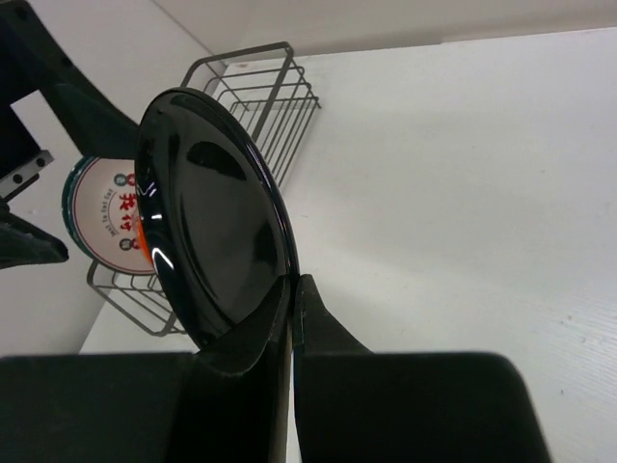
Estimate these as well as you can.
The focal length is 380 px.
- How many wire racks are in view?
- There is one wire rack.
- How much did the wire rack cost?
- The photo doesn't show what the rack cost, so I can't tell.
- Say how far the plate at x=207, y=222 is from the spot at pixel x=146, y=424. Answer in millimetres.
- Roughly 160 mm in a straight line.
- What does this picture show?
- A dark gripper is at a glossy black plate, with a wire rack and a round white item with red markings behind it, on a white surface.
